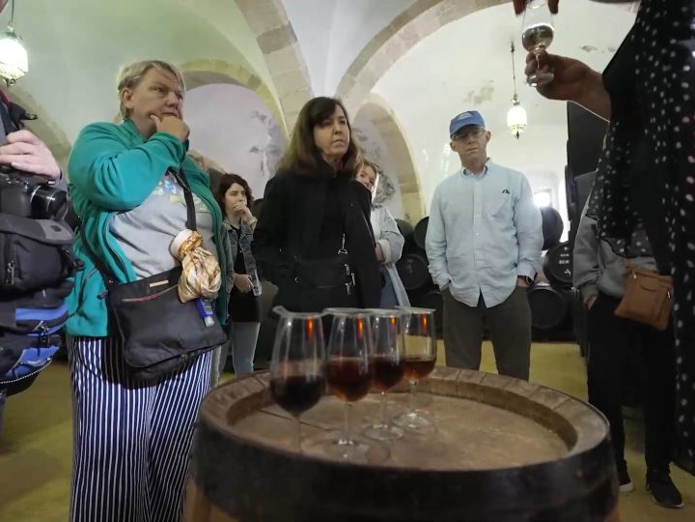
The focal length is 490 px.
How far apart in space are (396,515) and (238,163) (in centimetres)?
1014

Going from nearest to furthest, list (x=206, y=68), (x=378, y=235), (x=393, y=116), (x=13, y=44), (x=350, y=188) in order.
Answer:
1. (x=350, y=188)
2. (x=378, y=235)
3. (x=13, y=44)
4. (x=206, y=68)
5. (x=393, y=116)

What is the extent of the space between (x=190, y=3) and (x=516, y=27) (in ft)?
15.9

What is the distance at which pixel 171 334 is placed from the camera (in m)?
1.37

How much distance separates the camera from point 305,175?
2.05 metres

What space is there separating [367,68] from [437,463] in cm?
551

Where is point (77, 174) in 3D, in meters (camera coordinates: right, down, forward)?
(-0.75, -0.24, 1.37)

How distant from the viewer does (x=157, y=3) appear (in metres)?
6.08

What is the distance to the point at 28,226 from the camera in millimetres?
1004

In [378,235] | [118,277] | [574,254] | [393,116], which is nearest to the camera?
[118,277]

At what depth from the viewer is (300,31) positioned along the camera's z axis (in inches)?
208

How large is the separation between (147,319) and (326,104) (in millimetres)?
1197

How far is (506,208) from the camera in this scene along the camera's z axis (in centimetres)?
270

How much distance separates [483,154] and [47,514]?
107 inches

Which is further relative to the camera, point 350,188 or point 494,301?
point 494,301

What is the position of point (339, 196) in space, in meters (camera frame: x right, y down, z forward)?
(-0.03, -0.26, 2.04)

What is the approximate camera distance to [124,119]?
1.63 meters

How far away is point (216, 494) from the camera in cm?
71

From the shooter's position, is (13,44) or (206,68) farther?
(206,68)

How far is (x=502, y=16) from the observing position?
24.3 feet

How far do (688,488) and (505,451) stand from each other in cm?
212

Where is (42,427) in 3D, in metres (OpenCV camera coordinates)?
(-1.93, 1.06, 3.14)

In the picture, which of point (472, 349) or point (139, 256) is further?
point (472, 349)
